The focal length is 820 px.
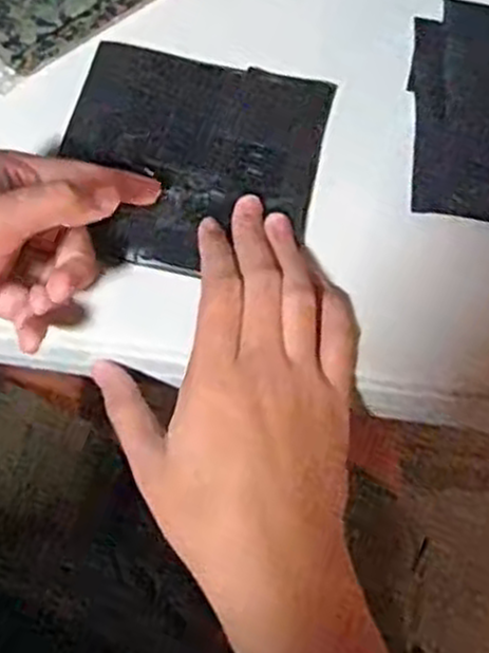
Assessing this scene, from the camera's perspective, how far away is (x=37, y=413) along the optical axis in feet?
1.980

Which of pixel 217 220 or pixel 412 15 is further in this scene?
pixel 412 15

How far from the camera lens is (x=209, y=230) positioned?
0.427m

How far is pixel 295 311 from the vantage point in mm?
403

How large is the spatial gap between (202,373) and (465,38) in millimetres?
258

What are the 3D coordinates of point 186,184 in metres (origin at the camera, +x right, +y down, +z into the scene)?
(-0.031, -0.076, 0.436)

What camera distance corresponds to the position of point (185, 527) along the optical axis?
1.249 ft

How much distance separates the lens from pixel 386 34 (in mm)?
483

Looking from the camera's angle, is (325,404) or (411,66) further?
(411,66)

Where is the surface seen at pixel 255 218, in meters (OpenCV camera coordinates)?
(0.006, -0.057, 0.429)

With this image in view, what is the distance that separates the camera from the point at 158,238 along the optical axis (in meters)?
0.427

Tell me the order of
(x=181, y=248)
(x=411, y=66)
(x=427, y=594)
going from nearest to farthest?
1. (x=181, y=248)
2. (x=411, y=66)
3. (x=427, y=594)

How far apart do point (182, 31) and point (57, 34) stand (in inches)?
2.94

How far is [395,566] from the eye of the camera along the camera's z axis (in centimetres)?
121.1

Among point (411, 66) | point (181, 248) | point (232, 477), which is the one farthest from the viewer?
point (411, 66)

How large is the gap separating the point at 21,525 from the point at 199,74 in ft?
1.030

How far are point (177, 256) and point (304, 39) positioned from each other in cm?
15.9

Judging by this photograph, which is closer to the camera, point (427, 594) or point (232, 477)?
point (232, 477)

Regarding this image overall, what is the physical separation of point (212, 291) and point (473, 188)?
0.508 ft

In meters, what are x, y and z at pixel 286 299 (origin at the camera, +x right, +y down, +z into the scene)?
(0.020, -0.013, 0.403)

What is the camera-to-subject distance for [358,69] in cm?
47.5

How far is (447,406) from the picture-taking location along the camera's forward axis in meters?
0.439

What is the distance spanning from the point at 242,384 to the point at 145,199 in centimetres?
11.3
